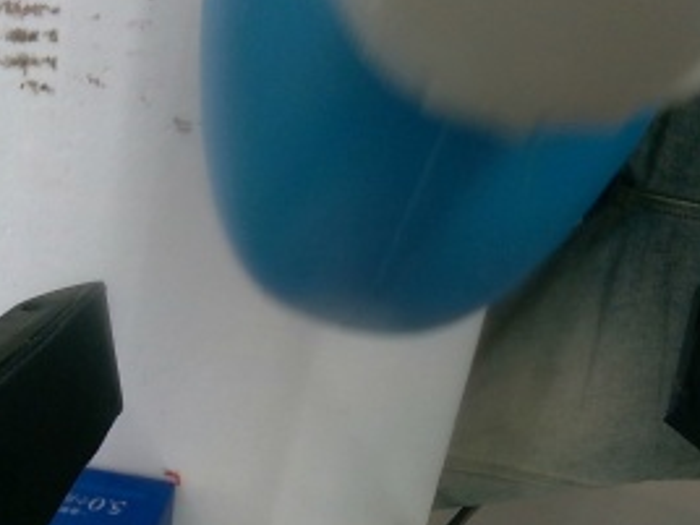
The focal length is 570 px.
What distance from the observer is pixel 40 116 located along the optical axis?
258 millimetres

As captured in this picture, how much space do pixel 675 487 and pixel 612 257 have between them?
85.7 centimetres

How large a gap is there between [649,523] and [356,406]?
3.418ft

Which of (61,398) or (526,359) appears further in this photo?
(526,359)

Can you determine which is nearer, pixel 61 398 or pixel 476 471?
pixel 61 398

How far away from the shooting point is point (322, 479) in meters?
0.304

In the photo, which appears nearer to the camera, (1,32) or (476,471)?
(1,32)

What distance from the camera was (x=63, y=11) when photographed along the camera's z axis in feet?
0.817

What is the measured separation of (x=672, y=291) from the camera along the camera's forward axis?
412 millimetres

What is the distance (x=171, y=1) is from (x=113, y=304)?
0.145 m

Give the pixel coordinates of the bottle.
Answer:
(372, 191)

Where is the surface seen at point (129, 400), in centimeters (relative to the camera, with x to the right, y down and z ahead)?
(-11.6, 7.3, 29.0)

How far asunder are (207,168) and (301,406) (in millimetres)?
130

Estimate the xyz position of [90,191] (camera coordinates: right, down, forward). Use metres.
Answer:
(-0.124, -0.034, 0.267)

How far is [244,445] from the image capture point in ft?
0.978

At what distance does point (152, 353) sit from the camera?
0.285 meters

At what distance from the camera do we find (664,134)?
0.400 meters

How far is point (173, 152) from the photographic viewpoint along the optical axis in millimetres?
264
